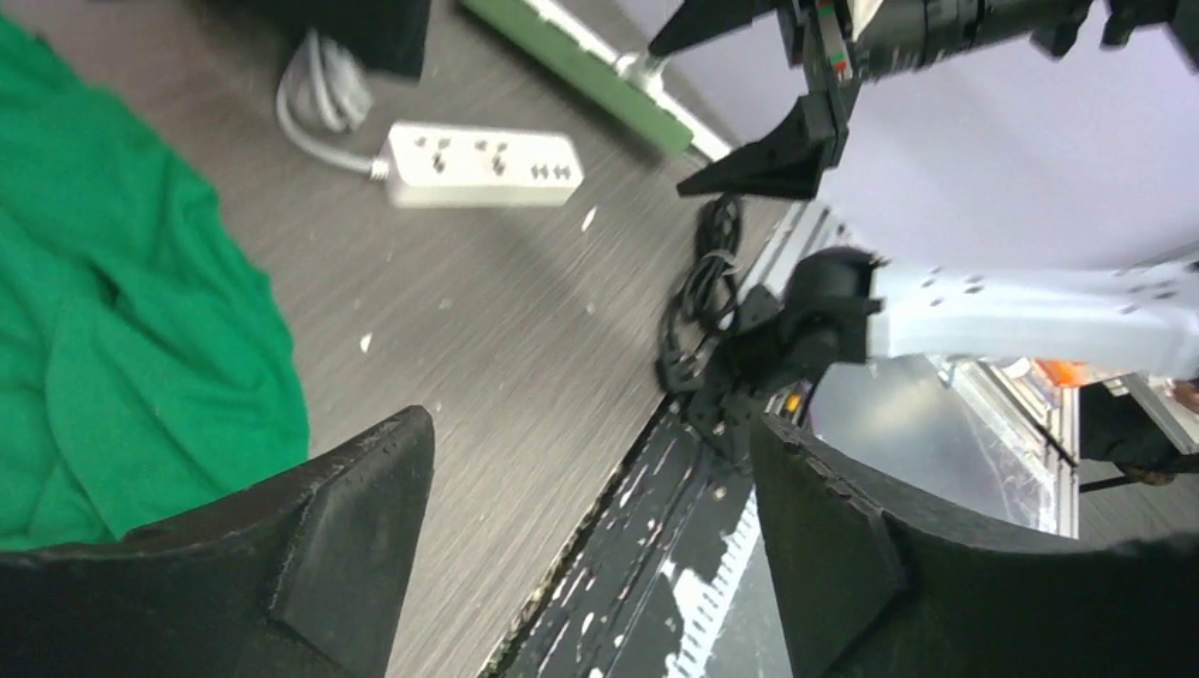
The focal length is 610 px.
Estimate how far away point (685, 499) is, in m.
0.485
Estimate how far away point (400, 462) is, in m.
0.124
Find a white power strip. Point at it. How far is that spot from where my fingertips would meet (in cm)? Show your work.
Where the fingertips would meet: pixel (588, 416), depth ≈ 14.9 cm
White power strip: pixel (460, 165), depth ≈ 45.2 cm
Ahead = object depth − fingertip depth = 45.2 − 14.9 = 30.3 cm
Right of the fingertips ≈ -10.0 cm
Down from the fingertips ≈ -14.9 cm
Total distance = √(ahead² + right² + down²) = √(30.3² + (-10.0)² + (-14.9)²) = 35.2 cm
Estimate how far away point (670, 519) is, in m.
0.472
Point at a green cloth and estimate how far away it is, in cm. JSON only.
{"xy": [156, 415], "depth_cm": 29.2}
